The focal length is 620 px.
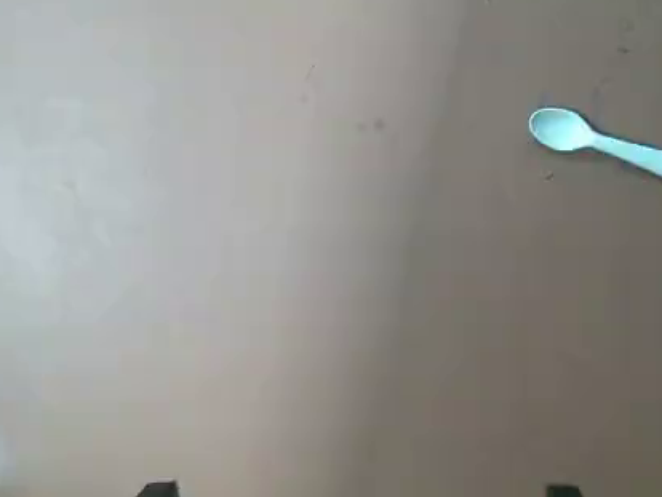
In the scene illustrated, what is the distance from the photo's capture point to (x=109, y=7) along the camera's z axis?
0.546m

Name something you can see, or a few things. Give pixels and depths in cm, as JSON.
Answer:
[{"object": "spoon", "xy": [616, 149], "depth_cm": 50.3}]

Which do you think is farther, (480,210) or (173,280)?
(173,280)

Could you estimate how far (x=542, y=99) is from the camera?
50.9 cm

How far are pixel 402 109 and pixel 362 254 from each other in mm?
131

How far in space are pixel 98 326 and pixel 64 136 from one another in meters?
0.175

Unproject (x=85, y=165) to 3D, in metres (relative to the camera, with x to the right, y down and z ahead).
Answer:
(-0.214, -0.073, 0.576)

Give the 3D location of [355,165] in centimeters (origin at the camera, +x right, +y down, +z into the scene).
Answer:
(2.3, -7.2, 54.1)

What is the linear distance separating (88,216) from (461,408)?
383 mm

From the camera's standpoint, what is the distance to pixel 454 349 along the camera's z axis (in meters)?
0.559

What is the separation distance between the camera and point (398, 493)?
59.4 centimetres

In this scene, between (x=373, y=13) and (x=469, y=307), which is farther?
(x=469, y=307)

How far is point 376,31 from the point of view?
51.8 cm

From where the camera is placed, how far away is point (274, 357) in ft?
1.919

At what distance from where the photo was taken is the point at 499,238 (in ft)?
1.754

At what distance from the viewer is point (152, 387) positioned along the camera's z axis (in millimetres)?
608

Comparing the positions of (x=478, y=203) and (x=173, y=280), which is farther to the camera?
(x=173, y=280)

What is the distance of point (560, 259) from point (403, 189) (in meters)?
0.152
